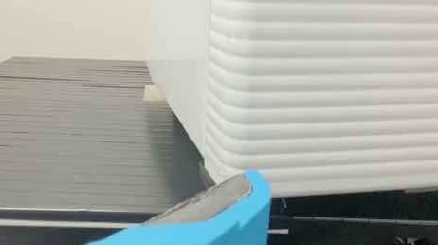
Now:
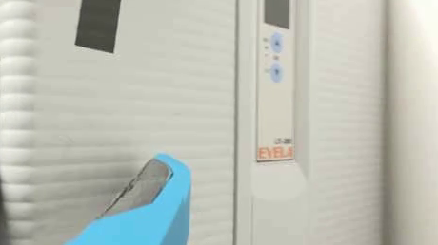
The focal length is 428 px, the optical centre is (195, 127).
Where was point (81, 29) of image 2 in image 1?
out of view
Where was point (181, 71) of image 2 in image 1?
out of view
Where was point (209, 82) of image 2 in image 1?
out of view
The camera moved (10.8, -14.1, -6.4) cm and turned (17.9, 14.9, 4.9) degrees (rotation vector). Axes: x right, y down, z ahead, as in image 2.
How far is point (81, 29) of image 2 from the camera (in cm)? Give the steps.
Same point in image 1: out of view, so can't triangulate
Estimated depth ≈ 11.8 cm
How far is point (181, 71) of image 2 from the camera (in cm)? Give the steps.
Same point in image 1: out of view, so can't triangulate
Estimated depth ≈ 14.6 cm
